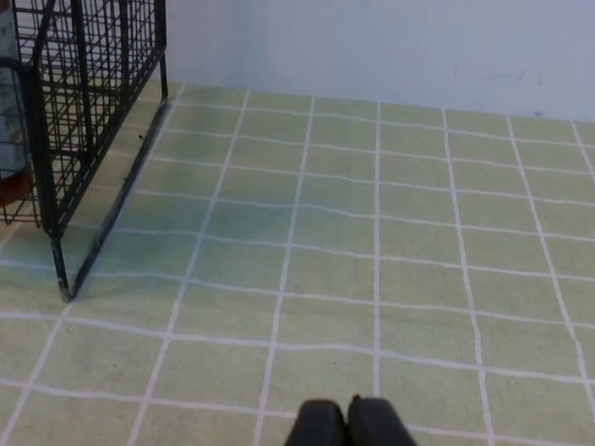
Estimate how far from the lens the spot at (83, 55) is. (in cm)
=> around 37 centimetres
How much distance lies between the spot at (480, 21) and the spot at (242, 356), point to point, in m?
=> around 0.32 metres
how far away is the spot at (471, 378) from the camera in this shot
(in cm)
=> around 35 centimetres
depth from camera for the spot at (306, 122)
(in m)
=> around 0.54 metres
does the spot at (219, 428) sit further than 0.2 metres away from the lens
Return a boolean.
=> true
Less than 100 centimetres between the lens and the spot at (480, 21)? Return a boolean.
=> true
